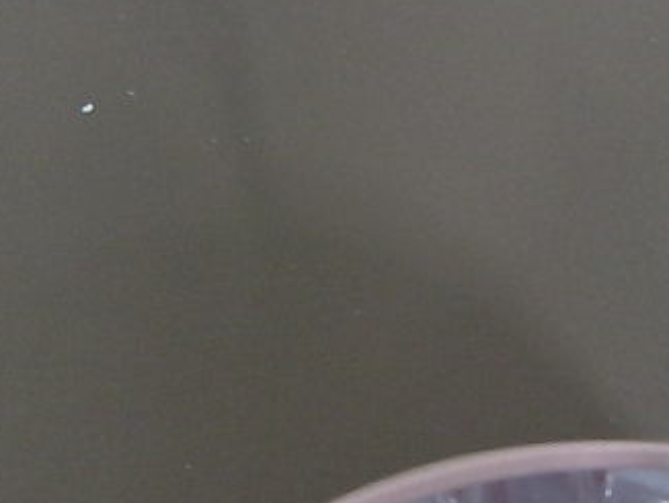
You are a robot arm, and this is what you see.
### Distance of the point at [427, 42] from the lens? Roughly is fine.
0.23 metres.

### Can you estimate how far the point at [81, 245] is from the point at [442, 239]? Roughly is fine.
It comes to 0.09 metres.

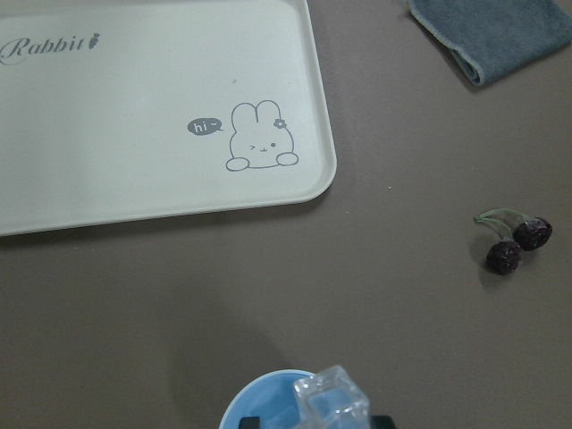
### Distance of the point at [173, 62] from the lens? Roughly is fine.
0.37 metres.

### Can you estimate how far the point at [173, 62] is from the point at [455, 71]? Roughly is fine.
It comes to 0.25 metres.

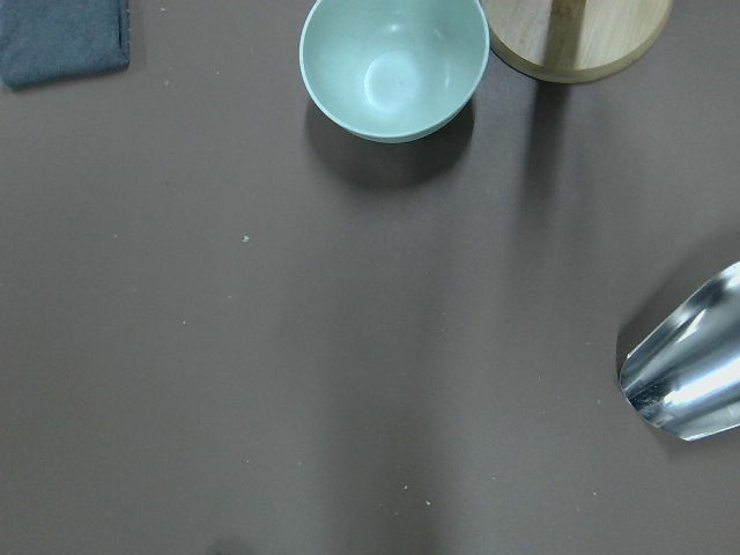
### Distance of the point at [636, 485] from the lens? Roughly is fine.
0.37 metres.

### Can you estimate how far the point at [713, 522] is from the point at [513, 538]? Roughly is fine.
It comes to 0.14 metres.

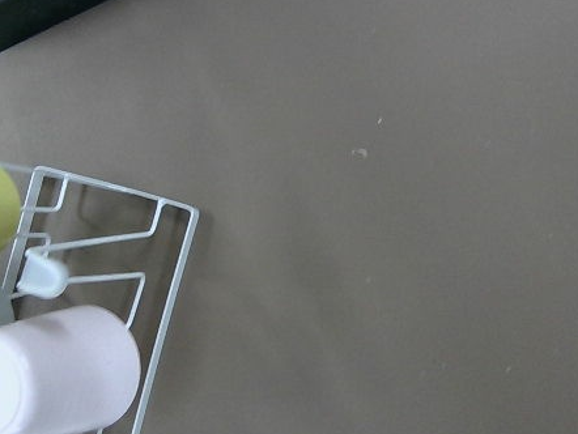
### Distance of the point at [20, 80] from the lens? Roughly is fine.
0.47 metres.

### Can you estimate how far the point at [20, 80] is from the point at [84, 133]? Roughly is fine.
It comes to 0.07 metres.

